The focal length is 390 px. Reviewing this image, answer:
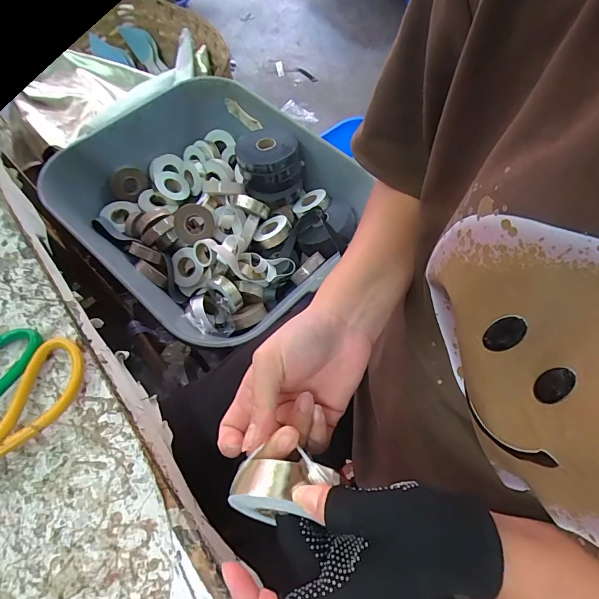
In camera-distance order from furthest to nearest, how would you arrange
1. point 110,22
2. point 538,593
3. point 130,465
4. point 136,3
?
point 110,22, point 136,3, point 130,465, point 538,593

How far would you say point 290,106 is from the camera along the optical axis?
4.571ft

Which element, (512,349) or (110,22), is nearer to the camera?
(512,349)

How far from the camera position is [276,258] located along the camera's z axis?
80.5 cm

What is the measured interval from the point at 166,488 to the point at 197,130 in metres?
0.888

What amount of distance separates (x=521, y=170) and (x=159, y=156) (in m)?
0.965

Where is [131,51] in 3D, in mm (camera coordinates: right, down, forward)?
(-620, -913, 1430)

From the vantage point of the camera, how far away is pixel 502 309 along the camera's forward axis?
0.694 feet

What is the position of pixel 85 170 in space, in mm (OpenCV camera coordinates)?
(-473, -284, 856)

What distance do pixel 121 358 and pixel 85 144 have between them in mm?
659

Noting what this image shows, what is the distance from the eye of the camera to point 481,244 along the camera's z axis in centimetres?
21.4

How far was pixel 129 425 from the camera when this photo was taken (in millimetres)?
325

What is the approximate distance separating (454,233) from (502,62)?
91mm

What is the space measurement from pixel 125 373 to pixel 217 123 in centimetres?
75.9

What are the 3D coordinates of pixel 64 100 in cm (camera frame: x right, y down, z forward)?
(-70.8, -59.8, 116.7)

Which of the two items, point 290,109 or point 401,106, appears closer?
point 401,106

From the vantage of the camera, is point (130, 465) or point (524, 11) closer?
point (524, 11)

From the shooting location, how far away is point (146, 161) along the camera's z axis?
99.2 cm

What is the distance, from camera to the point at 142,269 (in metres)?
0.793

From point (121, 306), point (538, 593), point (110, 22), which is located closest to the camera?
point (538, 593)

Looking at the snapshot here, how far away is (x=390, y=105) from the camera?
31.4cm

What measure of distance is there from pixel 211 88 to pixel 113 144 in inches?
10.54

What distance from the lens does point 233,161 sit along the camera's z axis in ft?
3.284
